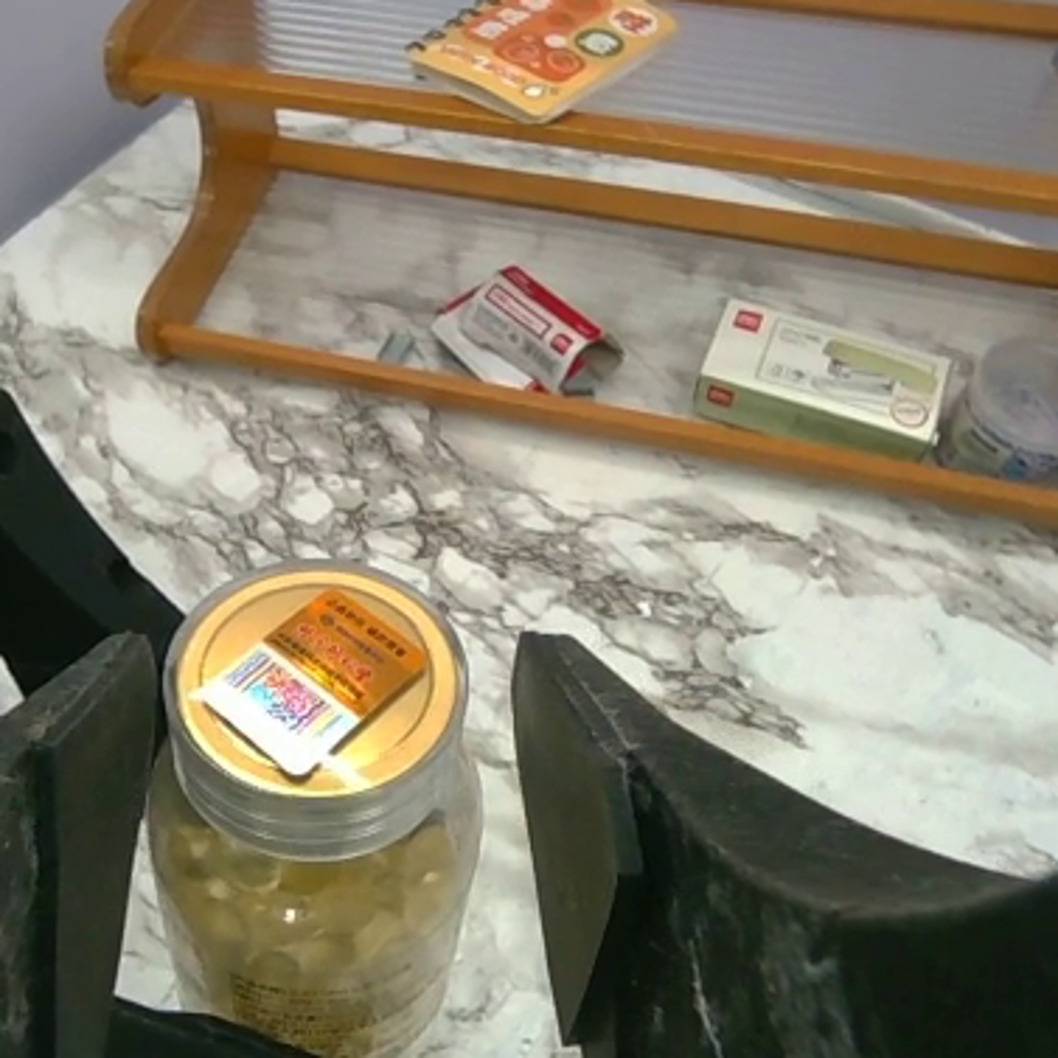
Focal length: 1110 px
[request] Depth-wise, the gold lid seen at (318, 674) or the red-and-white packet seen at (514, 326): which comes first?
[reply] gold lid
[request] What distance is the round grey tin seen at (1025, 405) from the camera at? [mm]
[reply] 503
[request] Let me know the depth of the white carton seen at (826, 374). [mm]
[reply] 533
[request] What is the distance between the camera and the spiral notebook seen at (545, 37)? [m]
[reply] 0.491
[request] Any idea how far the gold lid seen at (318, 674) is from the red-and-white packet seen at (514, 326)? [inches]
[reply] 17.6
